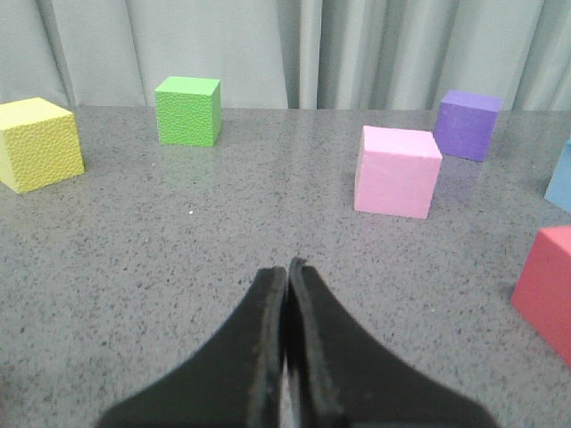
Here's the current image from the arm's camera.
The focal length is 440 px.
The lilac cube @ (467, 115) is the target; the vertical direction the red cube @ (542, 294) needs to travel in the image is up.
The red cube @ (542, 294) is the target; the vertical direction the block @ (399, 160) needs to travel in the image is down.
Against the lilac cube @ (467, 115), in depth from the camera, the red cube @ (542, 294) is closer.
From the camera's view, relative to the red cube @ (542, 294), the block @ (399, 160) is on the left.
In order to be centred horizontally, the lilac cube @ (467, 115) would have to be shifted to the left.
